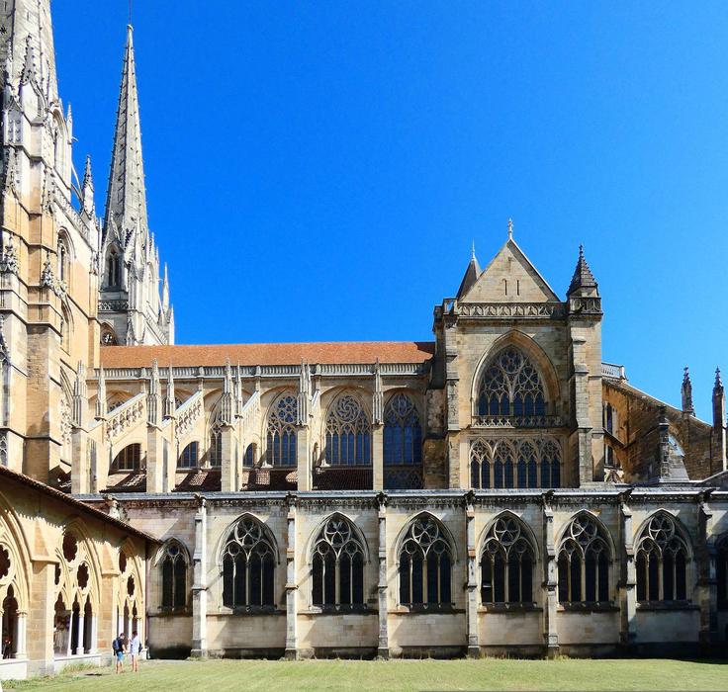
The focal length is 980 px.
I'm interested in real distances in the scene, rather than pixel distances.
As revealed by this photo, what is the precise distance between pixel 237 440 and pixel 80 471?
7460 mm

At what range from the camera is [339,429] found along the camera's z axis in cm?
5325

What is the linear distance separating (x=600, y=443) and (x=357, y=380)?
45.9ft

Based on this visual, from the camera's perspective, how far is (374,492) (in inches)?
1362

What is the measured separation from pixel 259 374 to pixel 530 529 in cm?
2263

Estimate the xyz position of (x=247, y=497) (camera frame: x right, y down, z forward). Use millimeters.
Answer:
(-4104, 5362, 34688)

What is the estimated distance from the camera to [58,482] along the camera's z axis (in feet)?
152

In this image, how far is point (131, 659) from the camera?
104ft

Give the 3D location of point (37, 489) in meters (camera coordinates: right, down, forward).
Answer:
(-8.02, 3.53, 24.09)

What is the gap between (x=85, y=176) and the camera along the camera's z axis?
2425 inches

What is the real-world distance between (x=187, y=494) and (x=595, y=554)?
47.9 ft

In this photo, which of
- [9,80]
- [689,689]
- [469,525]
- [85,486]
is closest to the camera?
[689,689]

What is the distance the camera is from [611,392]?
178ft

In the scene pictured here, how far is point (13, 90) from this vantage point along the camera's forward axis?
2040 inches

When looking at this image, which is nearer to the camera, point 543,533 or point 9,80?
point 543,533

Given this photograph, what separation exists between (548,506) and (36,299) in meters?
28.3

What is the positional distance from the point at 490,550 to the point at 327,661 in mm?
6882

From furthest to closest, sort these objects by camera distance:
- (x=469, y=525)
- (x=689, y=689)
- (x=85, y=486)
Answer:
1. (x=85, y=486)
2. (x=469, y=525)
3. (x=689, y=689)

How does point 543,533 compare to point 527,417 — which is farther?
point 527,417

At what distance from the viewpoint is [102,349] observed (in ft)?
192

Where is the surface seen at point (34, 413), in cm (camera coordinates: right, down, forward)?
(-1594, 327, 4747)

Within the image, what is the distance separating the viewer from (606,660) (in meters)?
32.4

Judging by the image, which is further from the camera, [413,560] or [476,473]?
[476,473]
